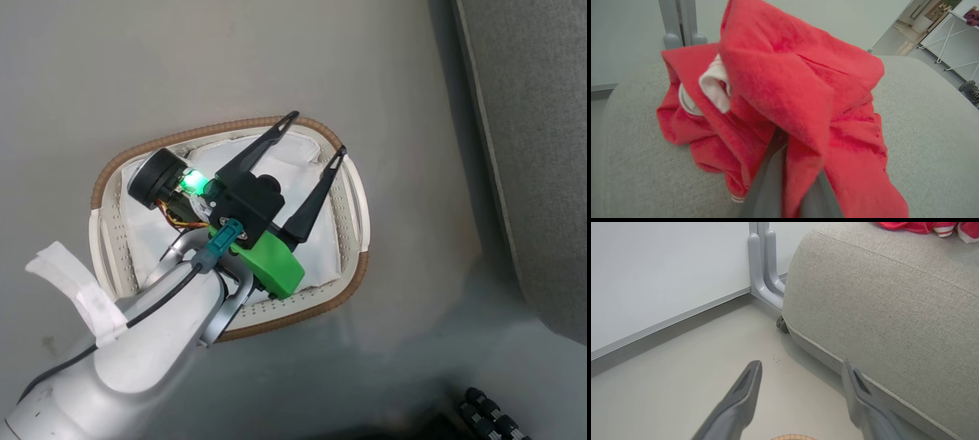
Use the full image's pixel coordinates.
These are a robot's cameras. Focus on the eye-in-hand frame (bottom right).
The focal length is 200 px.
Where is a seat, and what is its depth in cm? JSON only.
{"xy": [922, 317], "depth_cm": 28.8}
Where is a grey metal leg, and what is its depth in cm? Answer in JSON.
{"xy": [754, 264], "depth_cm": 61.1}
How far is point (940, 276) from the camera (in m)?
0.276
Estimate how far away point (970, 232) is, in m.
0.298
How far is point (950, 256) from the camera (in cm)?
28.8
